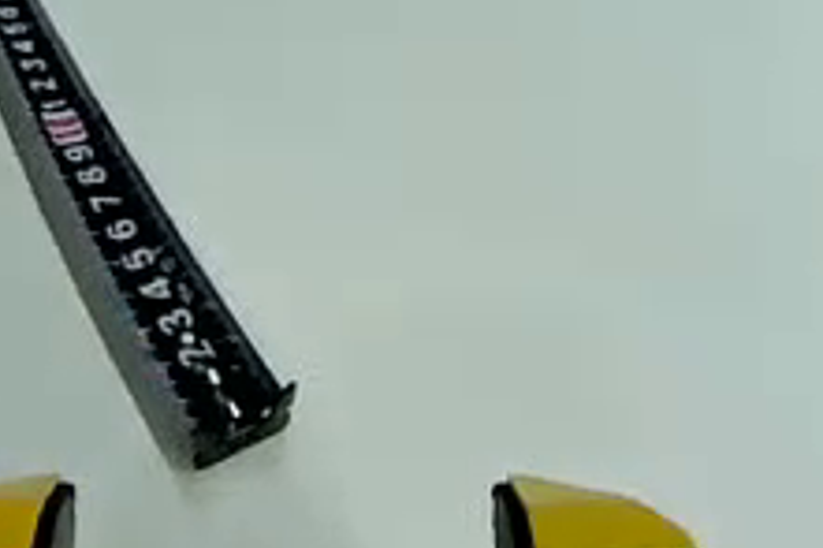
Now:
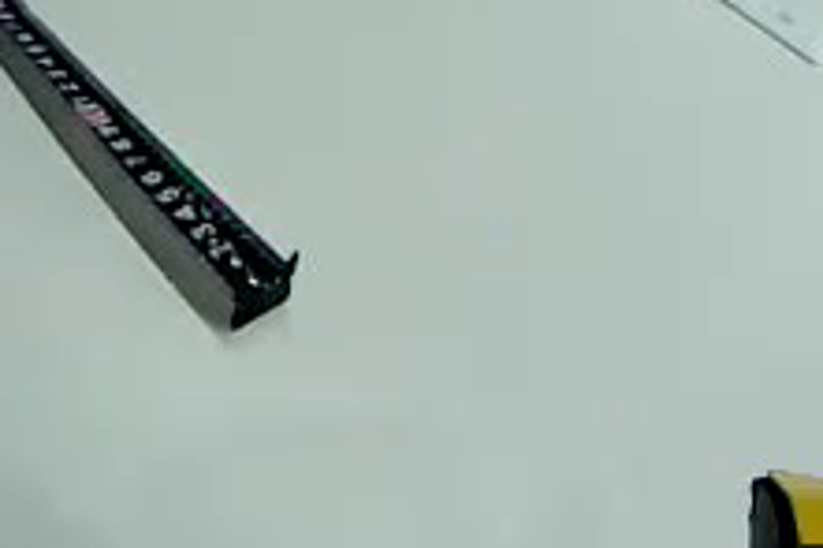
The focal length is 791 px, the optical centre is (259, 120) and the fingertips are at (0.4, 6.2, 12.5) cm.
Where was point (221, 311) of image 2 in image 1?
[183, 444]
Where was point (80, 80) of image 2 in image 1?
[60, 74]
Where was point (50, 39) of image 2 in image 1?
[38, 15]
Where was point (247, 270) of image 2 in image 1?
[227, 390]
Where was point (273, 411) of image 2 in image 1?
out of view
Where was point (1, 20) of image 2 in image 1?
out of view
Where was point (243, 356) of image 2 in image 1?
[208, 508]
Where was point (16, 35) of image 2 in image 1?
out of view
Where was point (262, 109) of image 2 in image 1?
[305, 125]
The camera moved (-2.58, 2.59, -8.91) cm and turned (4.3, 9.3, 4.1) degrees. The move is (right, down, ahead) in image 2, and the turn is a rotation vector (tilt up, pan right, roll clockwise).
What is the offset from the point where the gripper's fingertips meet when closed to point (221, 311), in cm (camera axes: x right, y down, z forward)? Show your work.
Same point in image 1: (183, 444)
Lens distortion: large, but it mostly cancels out here
With the camera's turn undone = (183, 444) rotated by (-4.3, -9.3, -4.1) degrees = (73, 536)
Disparity in y = 536 − 311 = 225 px
Pixels from centre = 536 − 120 = 416 px
Depth = (focal length × move down − pixels from centre × move ahead) / disparity = (791 × 2.59 − 416 × (-8.91)) / 225 = (2048.69 − (-3706.56)) / 225 = 5755.25 / 225 = 25.6 cm
Right of the camera = (x − centre x) × depth / focal length = (221 − 259) × 25.6 / 791 = -1.2 cm
Down from the camera = (y − centre y) × depth / focal length = (311 − 120) × 25.6 / 791 = 6.2 cm
Offset = (right, down, depth) − fingertips = (-1.2, 6.2, 25.6) − (0.4, 6.2, 12.5) = (-1.6, 0.0, 13.1) cm
Between the fingers? no
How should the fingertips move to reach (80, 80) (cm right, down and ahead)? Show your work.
Same point in image 1: (60, 74)
Lens distortion: small
With the camera's turn undone = (60, 74) rotated by (-4.3, -9.3, -4.1) degrees = (-84, 152)
Disparity in x = -84 − 80 = -164 px
Pixels from centre = -84 − 259 = -343 px
Depth = (focal length × move right − pixels from centre × move ahead) / disparity = (791 × (-2.58) − (-343) × (-8.91)) / (-164) = (-2040.78 − 3056.13) / (-164) = -5096.91 / (-164) = 31.1 cm
Right of the camera ≈ -7.2 cm
Down from the camera ≈ -1.6 cm
Offset = (right, down, depth) − fingertips = (-7.2, -1.6, 31.1) − (0.4, 6.2, 12.5) = (-7.6, -7.8, 18.6) cm
Between the fingers? no
